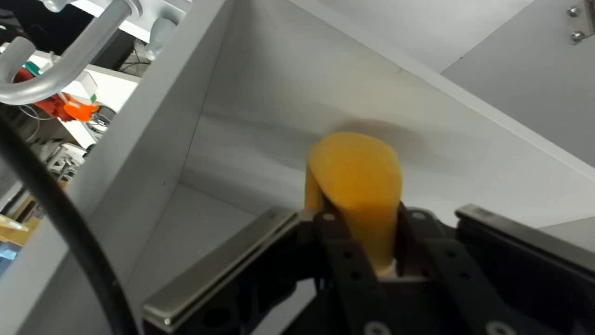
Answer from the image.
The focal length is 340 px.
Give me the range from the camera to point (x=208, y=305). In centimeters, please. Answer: 8.4
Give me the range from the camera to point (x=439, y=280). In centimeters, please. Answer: 8.8
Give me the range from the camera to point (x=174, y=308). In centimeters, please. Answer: 8.1
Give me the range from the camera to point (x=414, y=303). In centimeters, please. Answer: 8.7
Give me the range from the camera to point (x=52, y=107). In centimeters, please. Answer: 125.2
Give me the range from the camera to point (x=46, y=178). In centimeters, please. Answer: 7.4
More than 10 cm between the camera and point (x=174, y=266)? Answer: yes
